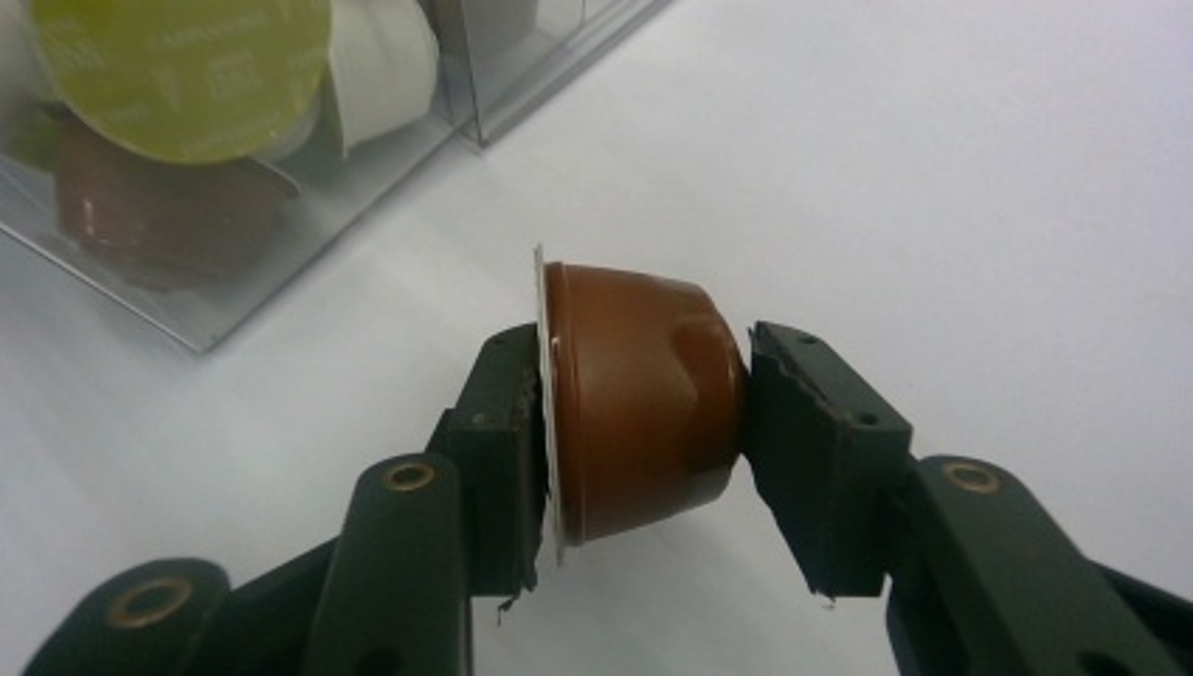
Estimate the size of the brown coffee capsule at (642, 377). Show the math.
Actual size ≈ 4.0 cm
Edge pixels: (635, 273), (653, 523)
Size in the image = √((653 - 635)² + (523 - 273)²) = 251 px
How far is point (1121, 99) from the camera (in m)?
0.23
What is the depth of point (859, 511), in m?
0.07
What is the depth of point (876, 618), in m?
0.14
